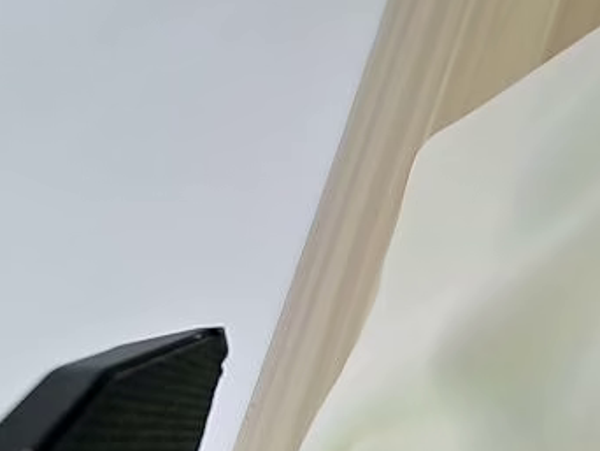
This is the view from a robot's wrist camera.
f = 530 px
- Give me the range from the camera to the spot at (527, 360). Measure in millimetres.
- 123 millimetres
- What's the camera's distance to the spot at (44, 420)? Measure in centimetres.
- 6.5 centimetres
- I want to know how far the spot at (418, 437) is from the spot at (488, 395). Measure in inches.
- 1.2 inches
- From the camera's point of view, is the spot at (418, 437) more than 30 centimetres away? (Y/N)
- N
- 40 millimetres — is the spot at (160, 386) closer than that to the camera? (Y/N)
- N
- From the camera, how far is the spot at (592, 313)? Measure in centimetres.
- 10.7 centimetres
